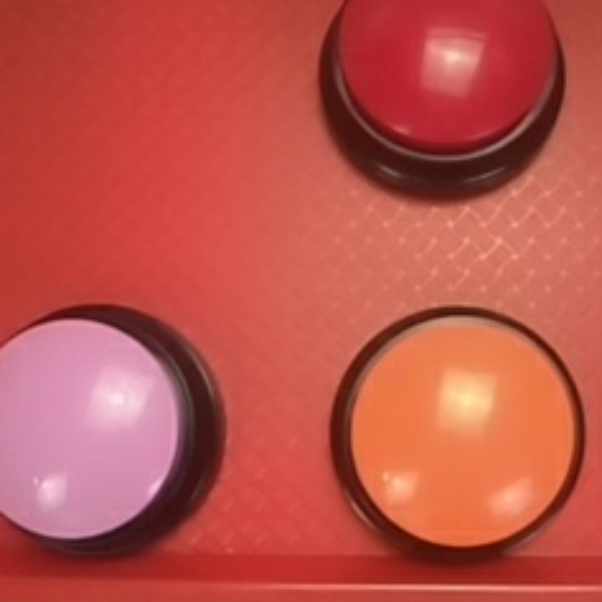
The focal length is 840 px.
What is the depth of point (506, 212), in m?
0.302
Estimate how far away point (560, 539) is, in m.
0.292
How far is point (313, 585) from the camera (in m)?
0.277
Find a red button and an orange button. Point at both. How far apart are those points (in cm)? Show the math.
Red button: at (443, 52), depth ≈ 26.9 cm
Orange button: at (461, 428), depth ≈ 25.9 cm
Difference in the image plane ≈ 12.1 cm
Depth difference = 26.9 - 25.9 = 1.0 cm
Total distance = √(difference in the image plane² + depth difference²) = √(12.1² + 1.0²) = 12.1 cm
